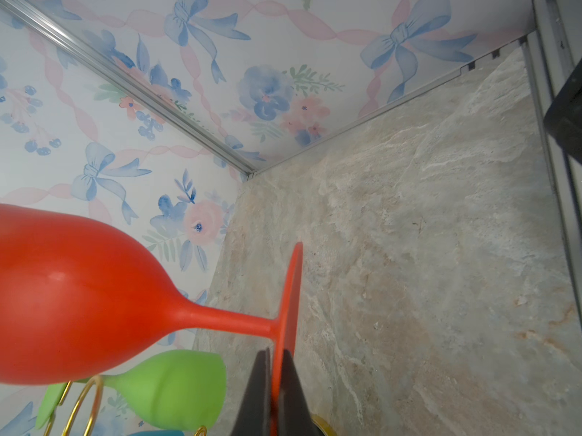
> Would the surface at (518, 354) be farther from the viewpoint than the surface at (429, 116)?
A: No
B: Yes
A: No
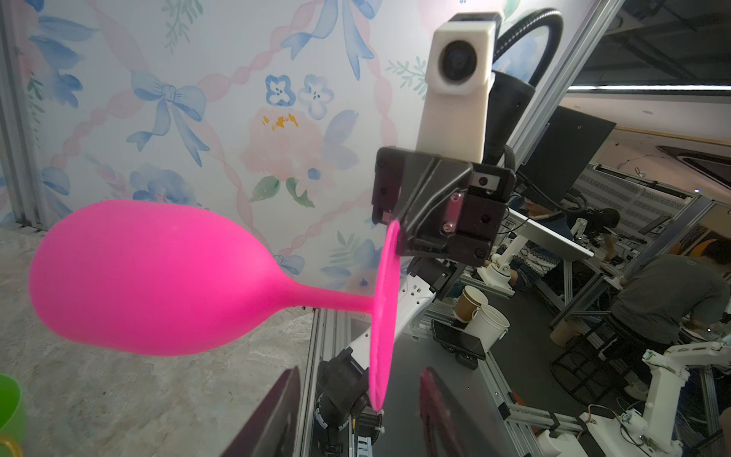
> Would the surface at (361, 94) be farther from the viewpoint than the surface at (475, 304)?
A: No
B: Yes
A: No
